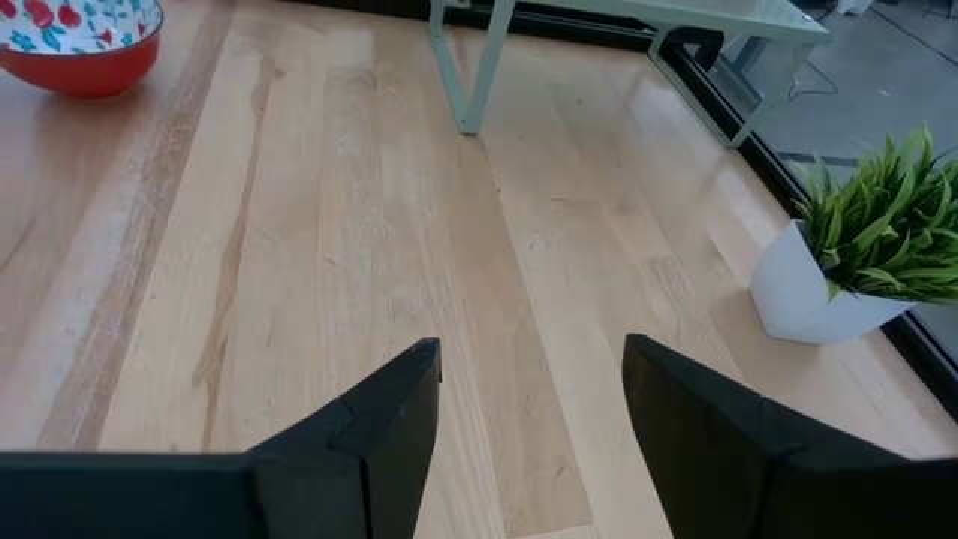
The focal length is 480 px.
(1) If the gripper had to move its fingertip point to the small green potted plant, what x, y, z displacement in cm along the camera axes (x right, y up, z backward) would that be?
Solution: (21.7, 2.5, -17.8)
